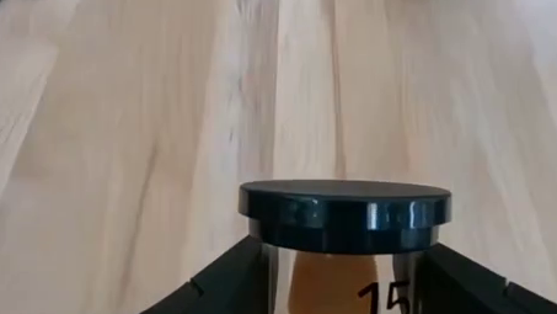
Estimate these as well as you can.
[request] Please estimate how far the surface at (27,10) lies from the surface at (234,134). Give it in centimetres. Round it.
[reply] 16
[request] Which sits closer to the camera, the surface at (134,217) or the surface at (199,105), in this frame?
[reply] surface at (134,217)
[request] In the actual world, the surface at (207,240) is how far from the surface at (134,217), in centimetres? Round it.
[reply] 4
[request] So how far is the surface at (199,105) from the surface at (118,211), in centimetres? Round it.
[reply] 8
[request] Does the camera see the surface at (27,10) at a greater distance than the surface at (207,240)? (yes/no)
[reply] Yes.
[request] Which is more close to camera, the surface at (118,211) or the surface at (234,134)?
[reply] surface at (118,211)
